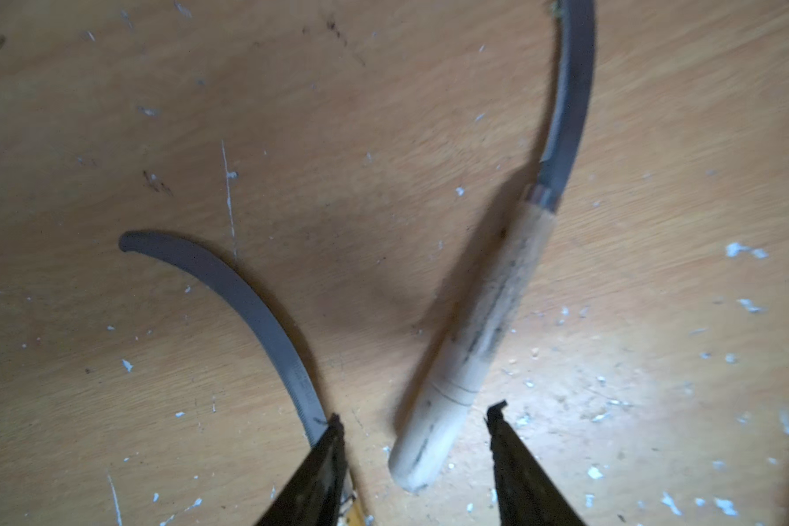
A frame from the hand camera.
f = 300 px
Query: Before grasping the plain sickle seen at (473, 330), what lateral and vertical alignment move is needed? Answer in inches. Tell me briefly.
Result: 1.0 in right and 0.3 in up to line up with the plain sickle seen at (473, 330).
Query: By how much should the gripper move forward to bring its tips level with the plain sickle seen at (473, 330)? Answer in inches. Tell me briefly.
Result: Around 1.6 in to go.
